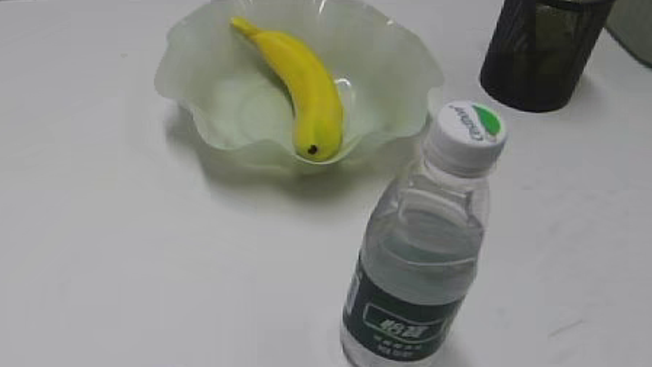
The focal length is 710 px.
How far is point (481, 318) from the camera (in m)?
0.444
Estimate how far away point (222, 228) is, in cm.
48.4
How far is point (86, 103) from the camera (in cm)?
57.2
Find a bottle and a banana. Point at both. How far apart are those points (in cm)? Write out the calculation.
Bottle: at (423, 238), depth ≈ 32.7 cm
Banana: at (317, 103), depth ≈ 51.0 cm
Gap across the image ≈ 10.1 cm
Depth gap = 51.0 − 32.7 = 18.3 cm
Straight-line distance = √(gap across the image² + depth gap²) = √(10.1² + 18.3²) = 20.9 cm
